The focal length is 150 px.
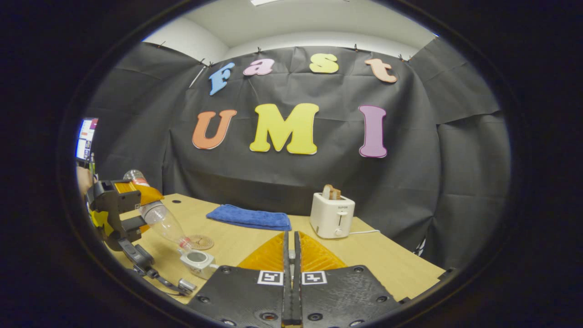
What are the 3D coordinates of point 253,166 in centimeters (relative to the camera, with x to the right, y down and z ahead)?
(-19.0, -6.9, 78.4)

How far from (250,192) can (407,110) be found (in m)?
1.024

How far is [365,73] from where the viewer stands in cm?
60.4

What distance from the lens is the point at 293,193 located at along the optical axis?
0.756 metres

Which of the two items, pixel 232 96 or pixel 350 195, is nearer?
pixel 350 195

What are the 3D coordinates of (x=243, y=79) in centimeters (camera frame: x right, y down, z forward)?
(-31.9, -78.8, 80.8)

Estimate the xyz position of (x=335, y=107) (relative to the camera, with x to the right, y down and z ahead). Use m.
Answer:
(0.243, -0.412, 0.671)

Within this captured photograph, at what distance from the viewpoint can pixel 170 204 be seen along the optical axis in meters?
0.662

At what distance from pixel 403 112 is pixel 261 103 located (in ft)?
2.634

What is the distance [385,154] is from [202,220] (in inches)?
35.51

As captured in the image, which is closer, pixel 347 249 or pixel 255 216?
pixel 347 249

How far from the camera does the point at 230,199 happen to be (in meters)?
0.838

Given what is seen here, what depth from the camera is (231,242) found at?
42.2 centimetres

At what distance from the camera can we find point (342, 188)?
2.274 ft

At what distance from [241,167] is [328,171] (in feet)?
1.520

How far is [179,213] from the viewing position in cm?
57.2

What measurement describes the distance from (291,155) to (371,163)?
397 millimetres

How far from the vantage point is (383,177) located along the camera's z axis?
621 mm

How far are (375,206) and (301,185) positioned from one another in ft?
1.301

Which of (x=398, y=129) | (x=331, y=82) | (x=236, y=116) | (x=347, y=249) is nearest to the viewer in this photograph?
(x=347, y=249)

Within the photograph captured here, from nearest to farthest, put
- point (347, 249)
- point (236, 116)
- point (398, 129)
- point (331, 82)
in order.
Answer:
point (347, 249) → point (398, 129) → point (331, 82) → point (236, 116)

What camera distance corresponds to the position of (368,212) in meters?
0.664

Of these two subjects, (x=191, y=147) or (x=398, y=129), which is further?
(x=191, y=147)
